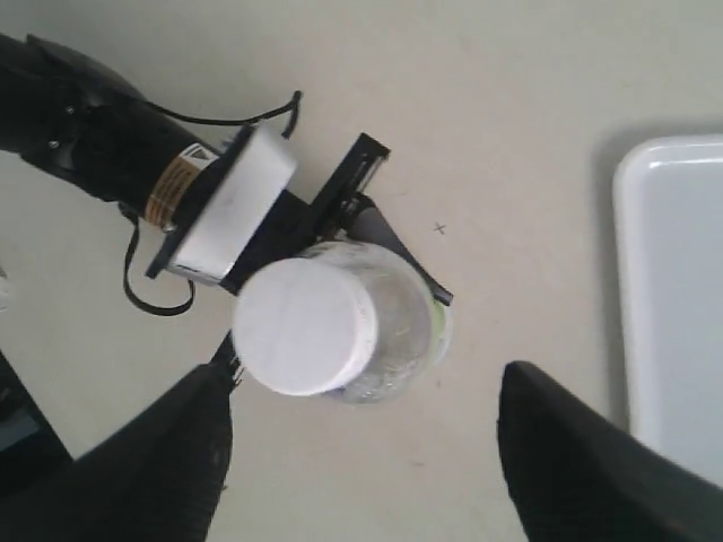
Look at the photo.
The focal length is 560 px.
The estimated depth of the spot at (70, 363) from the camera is 43 cm.
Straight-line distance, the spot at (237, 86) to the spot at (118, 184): 17 cm.
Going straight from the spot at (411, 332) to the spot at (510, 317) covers 18 cm.
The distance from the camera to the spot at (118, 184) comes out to 30 cm.
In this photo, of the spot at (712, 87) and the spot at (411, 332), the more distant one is the spot at (712, 87).
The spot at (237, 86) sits 43 cm from the camera.
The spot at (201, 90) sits 44 cm from the camera.
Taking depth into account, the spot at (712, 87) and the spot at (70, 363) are 49 cm apart.
